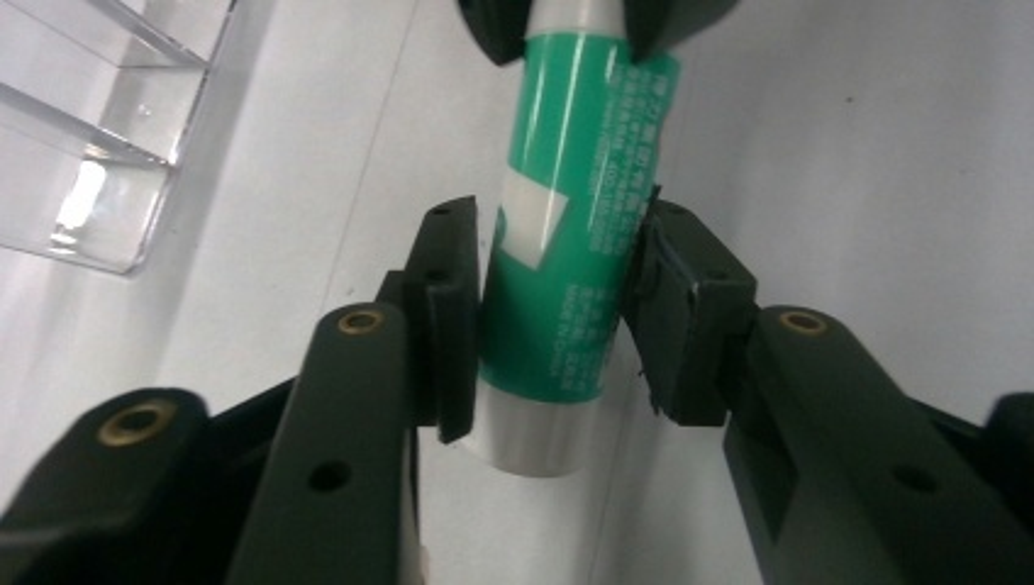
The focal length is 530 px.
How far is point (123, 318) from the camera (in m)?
0.187
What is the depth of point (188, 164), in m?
0.194
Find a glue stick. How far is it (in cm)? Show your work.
Position in the image: (593, 103)
Edge pixels: (497, 225), (630, 248)
Apparent size = √((630 − 497)² + (248 − 225)²) = 135 px
Actual size ≈ 2.0 cm
Depth = focal length × actual size ÷ apparent size = 530 × 2.0 ÷ 135 = 7.9 cm
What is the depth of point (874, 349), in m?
0.104
